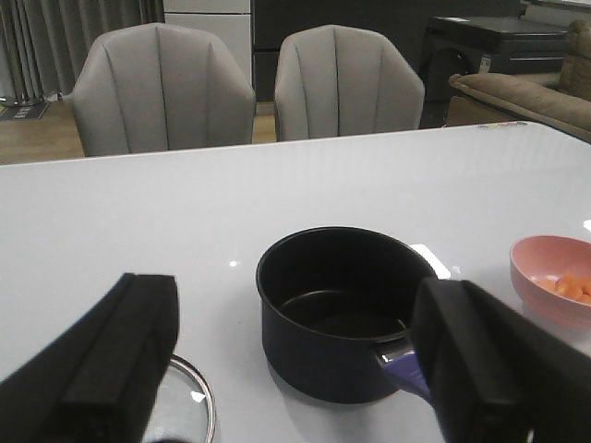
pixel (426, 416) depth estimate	39.3cm
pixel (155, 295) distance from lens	9.7cm
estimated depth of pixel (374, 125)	146.1cm
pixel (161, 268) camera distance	56.9cm
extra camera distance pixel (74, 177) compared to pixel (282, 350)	38.1cm
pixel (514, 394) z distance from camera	7.5cm
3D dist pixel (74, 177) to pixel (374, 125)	95.0cm
